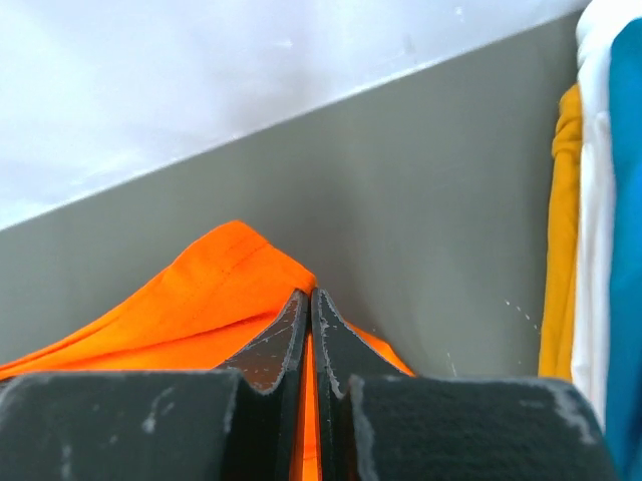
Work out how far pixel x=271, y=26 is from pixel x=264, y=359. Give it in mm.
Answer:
160 millimetres.
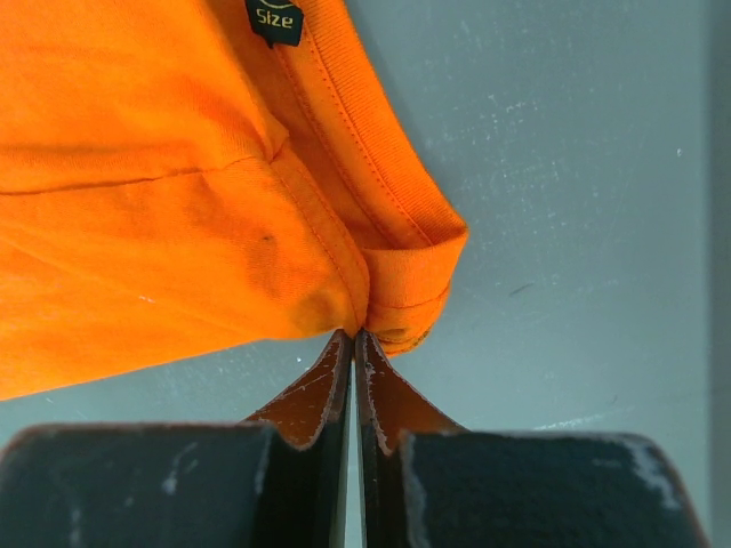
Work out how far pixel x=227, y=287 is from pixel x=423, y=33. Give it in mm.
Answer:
96 millimetres.
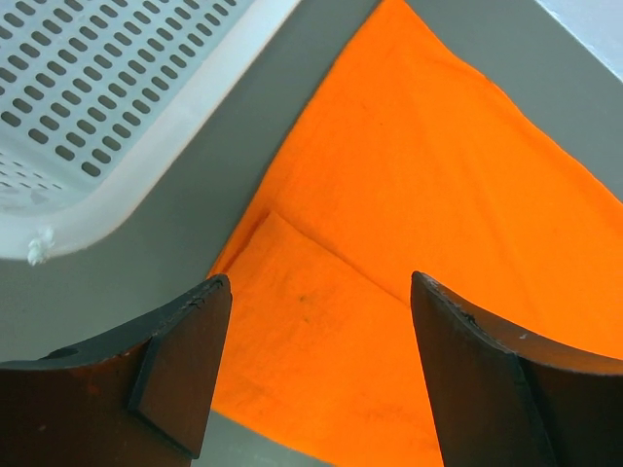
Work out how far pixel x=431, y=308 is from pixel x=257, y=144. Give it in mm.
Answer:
177 millimetres.
